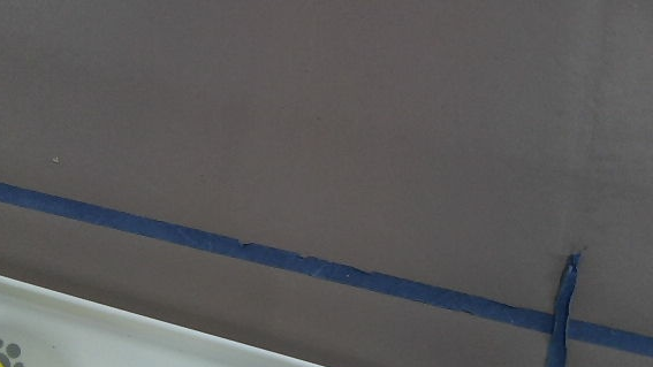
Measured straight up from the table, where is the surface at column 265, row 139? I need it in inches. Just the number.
0.0
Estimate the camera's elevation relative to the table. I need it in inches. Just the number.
10.7
